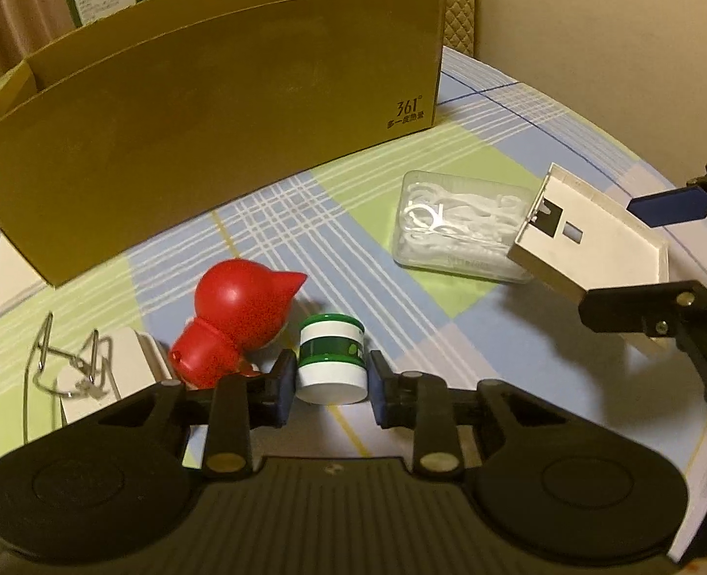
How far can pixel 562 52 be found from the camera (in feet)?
2.048

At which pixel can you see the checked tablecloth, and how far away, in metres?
(465, 154), 0.270 metres

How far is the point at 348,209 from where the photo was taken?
0.774 ft

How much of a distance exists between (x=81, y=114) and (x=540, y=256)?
228 millimetres

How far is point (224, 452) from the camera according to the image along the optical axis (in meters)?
0.064

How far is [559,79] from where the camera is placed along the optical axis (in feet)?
2.224

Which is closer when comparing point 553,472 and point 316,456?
point 553,472

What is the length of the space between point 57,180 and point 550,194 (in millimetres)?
275

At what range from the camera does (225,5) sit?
0.910 ft

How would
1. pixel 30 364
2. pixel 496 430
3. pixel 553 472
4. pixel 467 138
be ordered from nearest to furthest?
pixel 553 472
pixel 496 430
pixel 30 364
pixel 467 138

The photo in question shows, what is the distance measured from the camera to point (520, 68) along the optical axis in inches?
29.38

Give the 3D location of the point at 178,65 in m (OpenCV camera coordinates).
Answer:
(-0.089, -0.113, 0.146)

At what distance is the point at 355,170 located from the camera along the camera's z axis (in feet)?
0.846

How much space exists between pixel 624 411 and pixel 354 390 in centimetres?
15.2

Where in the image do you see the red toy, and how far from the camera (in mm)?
(238, 318), 150 mm

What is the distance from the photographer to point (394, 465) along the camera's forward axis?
2.45 inches

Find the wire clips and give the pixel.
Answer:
(72, 362)

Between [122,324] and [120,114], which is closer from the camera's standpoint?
[120,114]

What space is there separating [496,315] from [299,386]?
114mm

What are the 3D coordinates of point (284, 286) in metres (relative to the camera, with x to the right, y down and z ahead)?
(-0.030, -0.001, 0.161)
